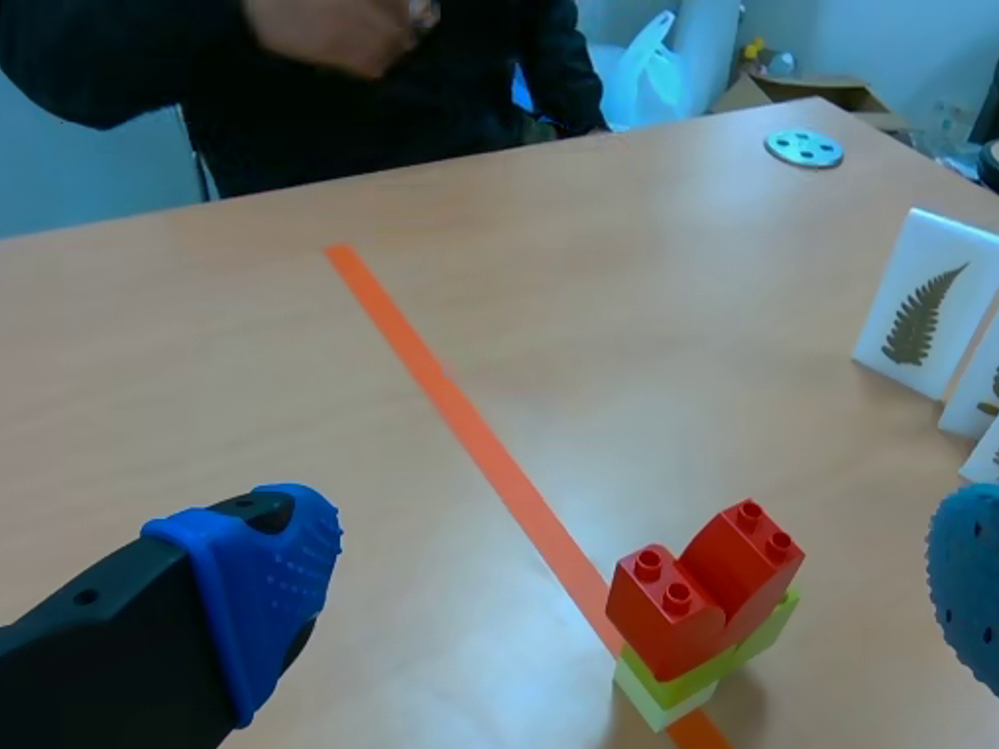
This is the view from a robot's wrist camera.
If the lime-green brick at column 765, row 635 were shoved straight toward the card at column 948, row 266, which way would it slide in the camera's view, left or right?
Right
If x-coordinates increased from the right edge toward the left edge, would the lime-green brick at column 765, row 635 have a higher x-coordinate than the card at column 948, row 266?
Yes
